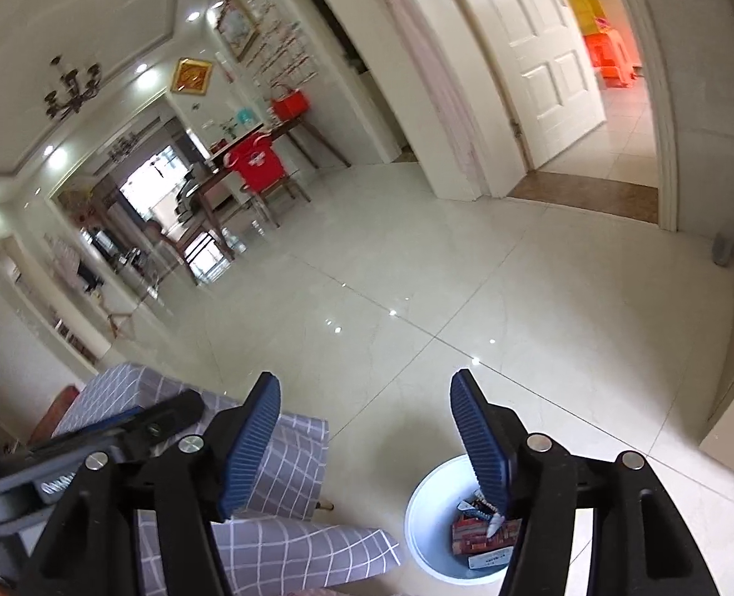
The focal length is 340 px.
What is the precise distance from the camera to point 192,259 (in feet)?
10.483

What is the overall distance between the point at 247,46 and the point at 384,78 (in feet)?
7.847

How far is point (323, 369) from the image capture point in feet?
4.289

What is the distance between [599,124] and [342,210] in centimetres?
184.7

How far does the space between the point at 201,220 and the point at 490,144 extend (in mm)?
2614

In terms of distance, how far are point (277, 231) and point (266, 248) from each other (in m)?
0.236

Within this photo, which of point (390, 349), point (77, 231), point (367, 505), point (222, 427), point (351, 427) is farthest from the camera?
point (77, 231)

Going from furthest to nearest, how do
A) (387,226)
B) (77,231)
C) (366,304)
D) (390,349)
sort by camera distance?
1. (77,231)
2. (387,226)
3. (366,304)
4. (390,349)

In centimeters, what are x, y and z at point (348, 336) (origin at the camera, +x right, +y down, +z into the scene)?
(-7.5, 15.3, 137.5)

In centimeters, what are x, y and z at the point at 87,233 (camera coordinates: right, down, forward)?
(-393.9, -87.5, 357.3)

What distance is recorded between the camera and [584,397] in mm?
725

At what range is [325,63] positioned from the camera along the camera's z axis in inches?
84.62

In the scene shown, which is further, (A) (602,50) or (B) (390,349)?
(A) (602,50)

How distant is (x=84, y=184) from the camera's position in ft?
11.825

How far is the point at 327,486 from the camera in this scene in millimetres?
921

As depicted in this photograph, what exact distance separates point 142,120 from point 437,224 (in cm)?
476.9

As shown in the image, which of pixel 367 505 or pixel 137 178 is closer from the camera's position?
pixel 367 505

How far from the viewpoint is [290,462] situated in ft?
1.761

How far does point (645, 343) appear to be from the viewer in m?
0.705

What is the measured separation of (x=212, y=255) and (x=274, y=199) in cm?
88.6

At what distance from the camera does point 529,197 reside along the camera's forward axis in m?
1.417

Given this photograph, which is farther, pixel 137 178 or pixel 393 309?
pixel 137 178

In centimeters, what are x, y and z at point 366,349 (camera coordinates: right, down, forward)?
(-0.3, 19.2, 127.3)
